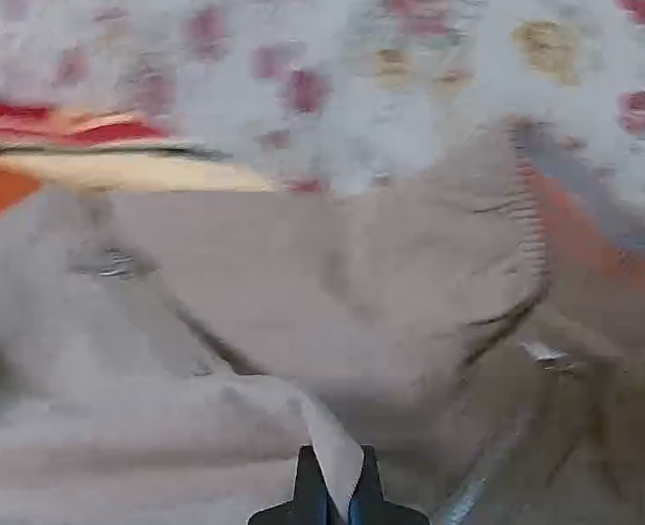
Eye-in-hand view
1. what depth is the spot at 583,452 at
Approx. 15.9 centimeters.
2. How far into the scene is the spot at 182,105, counting from the camera?
Approx. 28.0 centimeters.
3. Which is farther out, the spot at 443,262 or the spot at 361,143?
The spot at 361,143.
